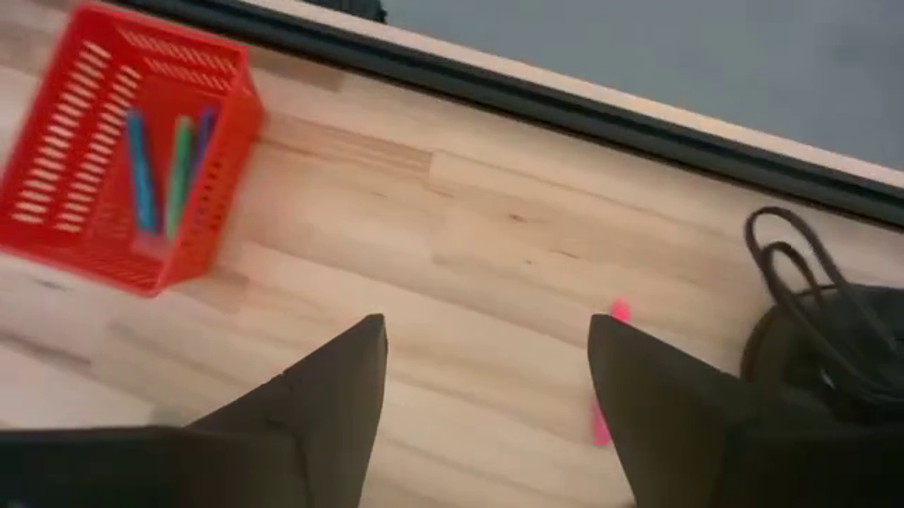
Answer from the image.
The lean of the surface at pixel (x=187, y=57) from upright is 11 degrees.
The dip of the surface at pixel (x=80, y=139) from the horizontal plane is 83 degrees.
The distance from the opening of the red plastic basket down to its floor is 54 mm.
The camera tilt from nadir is 8 degrees.
